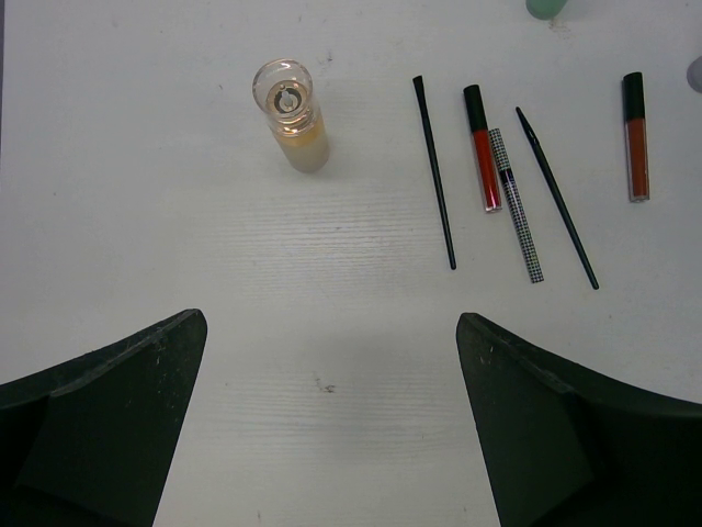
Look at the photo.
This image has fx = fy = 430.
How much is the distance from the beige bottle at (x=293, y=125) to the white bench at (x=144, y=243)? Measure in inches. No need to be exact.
7
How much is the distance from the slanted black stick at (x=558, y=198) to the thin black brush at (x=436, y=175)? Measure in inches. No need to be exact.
4
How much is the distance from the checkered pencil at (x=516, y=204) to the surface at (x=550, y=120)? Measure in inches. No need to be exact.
3
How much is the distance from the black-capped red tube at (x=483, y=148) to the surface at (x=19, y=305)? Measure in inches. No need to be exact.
16
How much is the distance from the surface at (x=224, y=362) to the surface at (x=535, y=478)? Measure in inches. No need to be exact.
12
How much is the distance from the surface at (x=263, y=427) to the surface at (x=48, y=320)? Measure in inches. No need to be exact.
8
